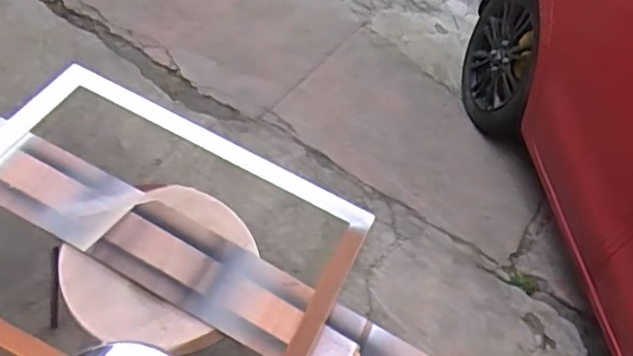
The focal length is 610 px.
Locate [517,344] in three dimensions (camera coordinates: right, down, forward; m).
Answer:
(0.583, 0.485, 1.766)

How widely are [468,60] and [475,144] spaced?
45.5 centimetres

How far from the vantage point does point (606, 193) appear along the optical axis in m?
2.075

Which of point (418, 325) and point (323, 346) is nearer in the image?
point (323, 346)

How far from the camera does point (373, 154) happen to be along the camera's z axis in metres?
2.181

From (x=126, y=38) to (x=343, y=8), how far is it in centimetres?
105.9

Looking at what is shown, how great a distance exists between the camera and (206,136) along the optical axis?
4.569ft

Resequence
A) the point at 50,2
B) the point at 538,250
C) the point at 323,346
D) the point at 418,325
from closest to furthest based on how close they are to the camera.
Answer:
the point at 323,346
the point at 418,325
the point at 538,250
the point at 50,2

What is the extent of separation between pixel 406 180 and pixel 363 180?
0.154 m

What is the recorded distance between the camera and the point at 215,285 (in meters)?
1.182

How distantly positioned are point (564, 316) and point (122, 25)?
71.62 inches

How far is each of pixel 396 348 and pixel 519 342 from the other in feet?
2.393

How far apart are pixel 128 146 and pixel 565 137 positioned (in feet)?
4.884

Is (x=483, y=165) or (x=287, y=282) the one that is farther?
(x=483, y=165)

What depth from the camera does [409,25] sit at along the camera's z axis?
2825 millimetres

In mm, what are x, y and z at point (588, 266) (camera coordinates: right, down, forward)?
(893, 293, 2024)

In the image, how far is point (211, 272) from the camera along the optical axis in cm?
119.8

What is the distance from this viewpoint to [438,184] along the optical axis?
212.3cm

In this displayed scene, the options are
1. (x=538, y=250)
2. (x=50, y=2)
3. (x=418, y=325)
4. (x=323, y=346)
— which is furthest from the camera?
(x=50, y=2)

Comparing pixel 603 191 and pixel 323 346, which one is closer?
pixel 323 346

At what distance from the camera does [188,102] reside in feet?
7.098

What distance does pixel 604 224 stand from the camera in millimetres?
2051

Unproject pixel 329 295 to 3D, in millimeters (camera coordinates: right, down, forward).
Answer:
(24, 227, 1174)
